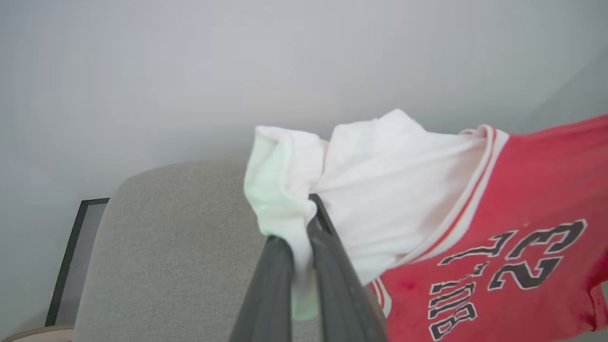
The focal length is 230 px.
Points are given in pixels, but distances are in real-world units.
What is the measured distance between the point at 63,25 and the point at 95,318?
1.270 ft

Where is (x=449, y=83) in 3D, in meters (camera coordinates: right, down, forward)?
(0.272, -0.150, 0.426)

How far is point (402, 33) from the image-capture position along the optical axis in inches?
13.26

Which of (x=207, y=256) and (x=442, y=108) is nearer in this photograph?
(x=207, y=256)

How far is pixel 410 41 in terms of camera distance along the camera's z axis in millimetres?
349

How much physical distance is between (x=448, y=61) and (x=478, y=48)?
4.7 cm

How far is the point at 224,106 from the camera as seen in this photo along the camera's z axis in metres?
0.424

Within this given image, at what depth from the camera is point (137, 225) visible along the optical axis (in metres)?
0.359

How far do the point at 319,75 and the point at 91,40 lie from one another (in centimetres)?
32.8

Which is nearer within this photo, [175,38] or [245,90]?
[175,38]

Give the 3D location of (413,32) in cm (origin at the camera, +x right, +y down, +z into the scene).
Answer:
(16.4, -19.6, 33.7)

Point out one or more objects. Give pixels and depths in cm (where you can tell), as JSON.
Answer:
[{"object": "pale grey wall", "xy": [190, 71], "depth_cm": 36.0}, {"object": "bunched white sleeve", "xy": [379, 189]}]

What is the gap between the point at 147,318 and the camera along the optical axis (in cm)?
28.8

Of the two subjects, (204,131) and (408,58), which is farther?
(204,131)

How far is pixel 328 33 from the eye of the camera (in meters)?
0.330

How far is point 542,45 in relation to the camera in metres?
0.371

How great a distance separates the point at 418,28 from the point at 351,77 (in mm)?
117

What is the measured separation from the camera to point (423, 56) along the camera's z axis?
1.222 feet
